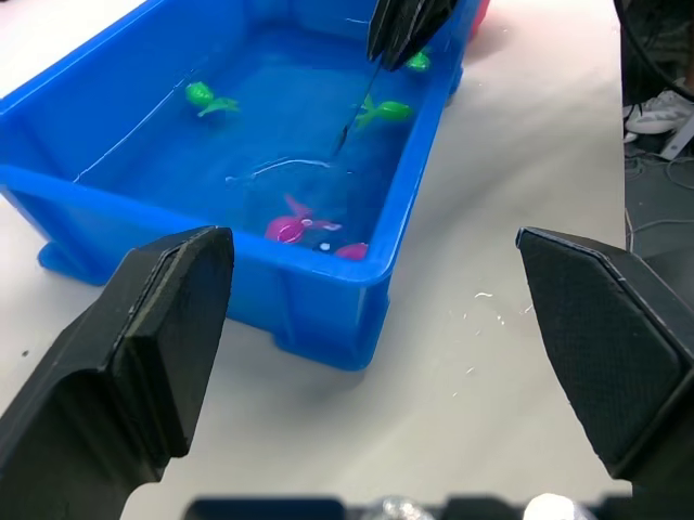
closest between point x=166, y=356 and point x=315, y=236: Point x=166, y=356
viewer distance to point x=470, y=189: 28.3 cm
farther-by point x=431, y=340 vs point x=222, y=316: 12.8 cm
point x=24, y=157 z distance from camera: 20.9 cm
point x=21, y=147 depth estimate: 20.7 cm
